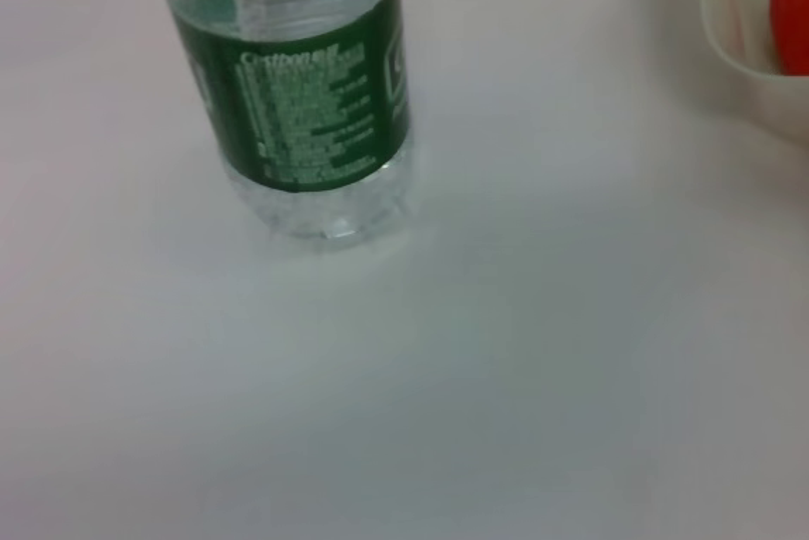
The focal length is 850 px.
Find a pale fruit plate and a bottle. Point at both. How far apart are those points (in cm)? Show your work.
Pale fruit plate: pixel (789, 96), depth: about 24.3 cm
Bottle: pixel (299, 120), depth: about 22.1 cm
Gap in the image plane: about 13.5 cm
Depth gap = 24.3 - 22.1 = 2.2 cm
Total distance = sqrt(gap in the image plane^2 + depth gap^2) = sqrt(13.5^2 + 2.2^2) = 13.7 cm
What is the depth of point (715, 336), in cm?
24.9
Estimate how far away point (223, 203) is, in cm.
27.8
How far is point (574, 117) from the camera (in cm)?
29.6
